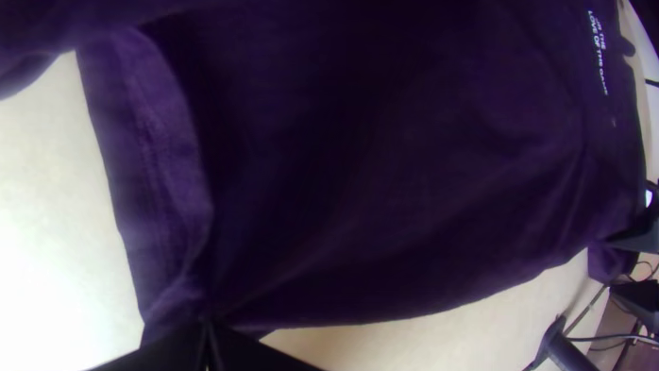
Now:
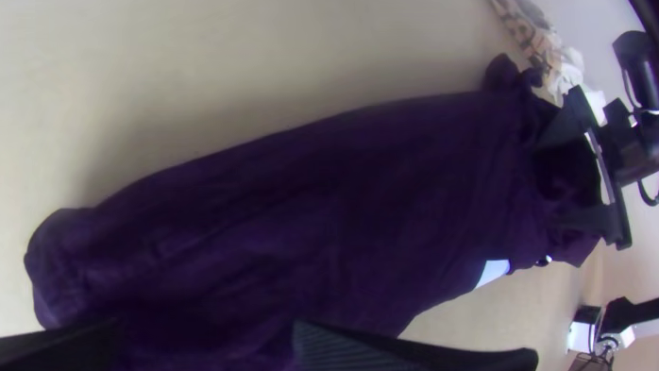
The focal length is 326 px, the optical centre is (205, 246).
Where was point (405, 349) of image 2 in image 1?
on the gripper
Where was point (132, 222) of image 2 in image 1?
moved
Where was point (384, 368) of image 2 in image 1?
on the gripper
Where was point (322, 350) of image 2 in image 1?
on the gripper
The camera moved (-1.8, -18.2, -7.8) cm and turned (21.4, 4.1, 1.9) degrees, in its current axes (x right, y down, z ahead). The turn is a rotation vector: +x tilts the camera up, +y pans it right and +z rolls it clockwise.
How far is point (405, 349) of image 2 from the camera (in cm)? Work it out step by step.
In image 1: it moves with the camera, so can't triangulate
Depth ≈ 6.0 cm
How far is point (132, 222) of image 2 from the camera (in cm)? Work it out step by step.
In image 1: it moved, so can't triangulate
Depth ≈ 13.5 cm
